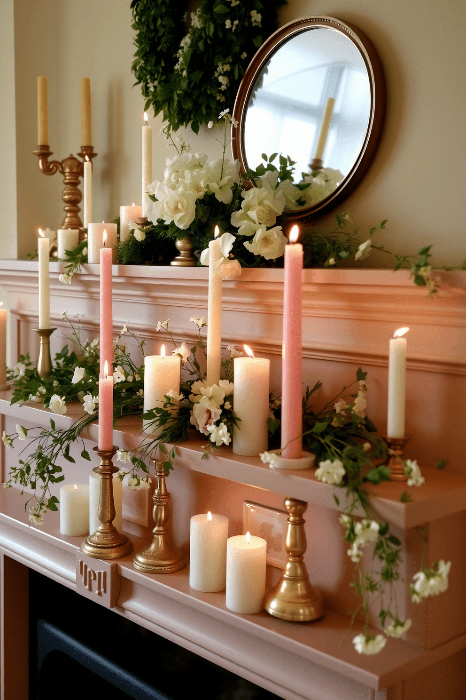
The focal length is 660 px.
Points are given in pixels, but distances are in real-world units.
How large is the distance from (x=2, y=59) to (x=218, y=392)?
4.05 ft

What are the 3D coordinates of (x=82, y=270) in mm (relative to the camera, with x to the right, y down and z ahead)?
(-298, -157, 1308)

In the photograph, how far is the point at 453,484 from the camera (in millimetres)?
834

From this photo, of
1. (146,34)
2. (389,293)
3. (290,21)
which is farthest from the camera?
(146,34)

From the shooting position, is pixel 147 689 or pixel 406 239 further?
pixel 147 689

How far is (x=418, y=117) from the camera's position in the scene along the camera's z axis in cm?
94

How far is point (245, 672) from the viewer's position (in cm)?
96

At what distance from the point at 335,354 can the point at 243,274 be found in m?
0.19

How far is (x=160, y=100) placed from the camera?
4.23ft

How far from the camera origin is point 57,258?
1517 millimetres

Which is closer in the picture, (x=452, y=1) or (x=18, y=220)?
(x=452, y=1)

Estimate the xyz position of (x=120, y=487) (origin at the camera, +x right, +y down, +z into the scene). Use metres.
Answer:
(-0.21, 0.26, 1.23)

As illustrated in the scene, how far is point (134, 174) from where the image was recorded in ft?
4.88

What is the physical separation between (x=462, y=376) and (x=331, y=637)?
0.39m

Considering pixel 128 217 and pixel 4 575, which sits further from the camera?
pixel 4 575

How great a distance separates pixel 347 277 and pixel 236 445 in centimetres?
29

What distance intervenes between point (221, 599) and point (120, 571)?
21 centimetres

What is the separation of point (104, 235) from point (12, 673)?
1.07m

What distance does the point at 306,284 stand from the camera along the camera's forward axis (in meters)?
0.95

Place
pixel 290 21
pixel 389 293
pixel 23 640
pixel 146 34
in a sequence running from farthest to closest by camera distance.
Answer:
1. pixel 23 640
2. pixel 146 34
3. pixel 290 21
4. pixel 389 293

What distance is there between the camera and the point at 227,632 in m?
0.99

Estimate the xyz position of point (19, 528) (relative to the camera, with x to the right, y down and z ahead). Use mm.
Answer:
(-441, 366, 1355)

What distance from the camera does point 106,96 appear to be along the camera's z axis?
154cm
